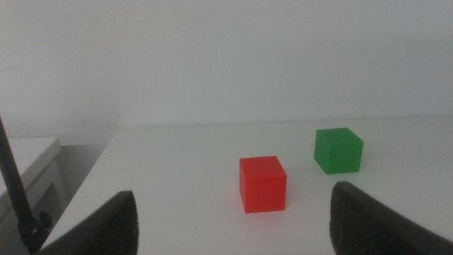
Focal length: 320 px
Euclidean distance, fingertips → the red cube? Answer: 10.5 inches
